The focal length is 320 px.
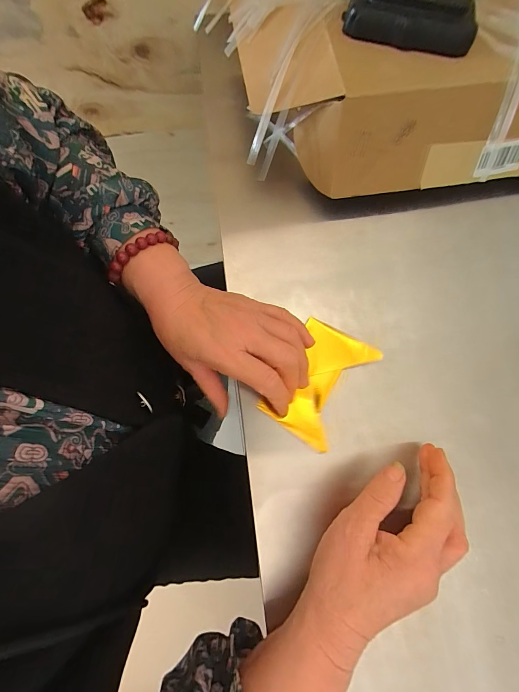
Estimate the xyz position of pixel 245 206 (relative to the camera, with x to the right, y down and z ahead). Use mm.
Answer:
(-37, -354, 783)

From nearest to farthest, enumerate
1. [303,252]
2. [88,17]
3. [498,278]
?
[498,278] < [88,17] < [303,252]

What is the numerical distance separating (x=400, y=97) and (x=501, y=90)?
0.093 m

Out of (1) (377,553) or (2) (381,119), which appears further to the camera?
(2) (381,119)

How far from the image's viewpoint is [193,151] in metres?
0.581

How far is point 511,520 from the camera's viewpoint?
0.924 feet

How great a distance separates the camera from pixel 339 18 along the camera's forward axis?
0.280 m

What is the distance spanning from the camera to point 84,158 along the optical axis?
0.874ft

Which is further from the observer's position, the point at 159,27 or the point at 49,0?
the point at 159,27

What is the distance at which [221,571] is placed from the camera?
0.424 m

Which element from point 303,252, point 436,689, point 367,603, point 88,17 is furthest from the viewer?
point 303,252

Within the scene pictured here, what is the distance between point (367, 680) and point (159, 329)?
311 mm

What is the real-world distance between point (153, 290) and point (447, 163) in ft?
1.009

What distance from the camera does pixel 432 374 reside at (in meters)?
0.307

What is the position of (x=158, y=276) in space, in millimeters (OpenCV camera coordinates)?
(-86, -60, 263)

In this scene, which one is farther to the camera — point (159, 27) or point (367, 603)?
point (159, 27)

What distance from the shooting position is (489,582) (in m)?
0.269

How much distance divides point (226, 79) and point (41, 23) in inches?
8.98

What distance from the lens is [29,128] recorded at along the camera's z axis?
227 mm

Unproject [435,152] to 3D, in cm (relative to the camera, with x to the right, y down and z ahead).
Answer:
(16.8, -18.6, 30.0)

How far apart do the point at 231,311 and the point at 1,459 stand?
0.570 feet

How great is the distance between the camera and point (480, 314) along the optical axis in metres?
0.320
